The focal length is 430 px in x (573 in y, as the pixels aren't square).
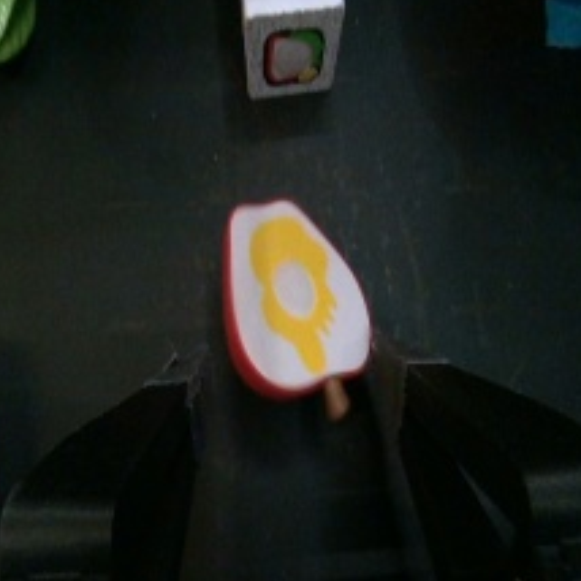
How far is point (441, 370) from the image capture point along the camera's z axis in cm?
11.3

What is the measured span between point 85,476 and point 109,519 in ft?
0.036

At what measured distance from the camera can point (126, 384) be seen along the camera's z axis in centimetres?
15.0

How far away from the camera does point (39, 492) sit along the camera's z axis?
0.233ft

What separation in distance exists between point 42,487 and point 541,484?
8.6 cm

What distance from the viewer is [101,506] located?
6.9 centimetres

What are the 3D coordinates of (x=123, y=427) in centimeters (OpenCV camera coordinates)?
(-3.6, 2.2, 9.1)

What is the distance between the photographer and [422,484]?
0.114 m

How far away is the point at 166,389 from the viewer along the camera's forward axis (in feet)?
0.355

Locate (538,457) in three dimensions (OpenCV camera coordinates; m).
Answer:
(0.044, 0.022, 0.076)

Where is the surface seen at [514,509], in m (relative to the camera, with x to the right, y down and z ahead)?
(0.039, 0.029, 0.075)

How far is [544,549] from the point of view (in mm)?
71

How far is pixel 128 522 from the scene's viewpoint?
0.242ft

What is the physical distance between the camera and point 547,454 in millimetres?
76
